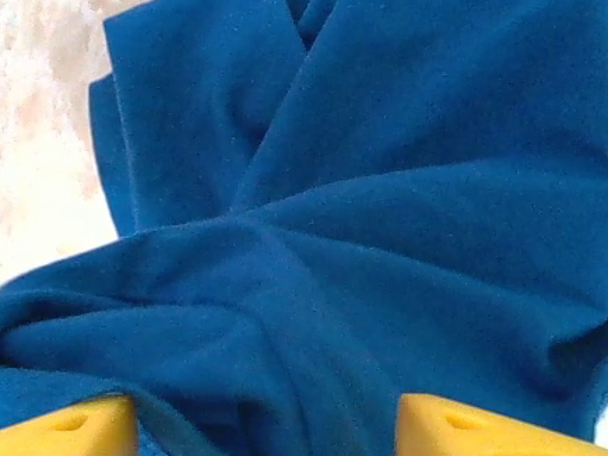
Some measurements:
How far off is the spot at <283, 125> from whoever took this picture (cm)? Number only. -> 19.3
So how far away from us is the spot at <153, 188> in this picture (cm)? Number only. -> 23.3
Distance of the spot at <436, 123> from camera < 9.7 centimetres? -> No.
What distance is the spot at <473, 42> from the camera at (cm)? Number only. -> 17.0
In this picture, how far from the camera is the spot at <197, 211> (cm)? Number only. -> 22.7
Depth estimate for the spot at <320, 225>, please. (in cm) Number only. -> 15.5
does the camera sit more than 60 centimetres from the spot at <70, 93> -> No.
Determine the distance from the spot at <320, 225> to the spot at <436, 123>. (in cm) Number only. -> 5.3
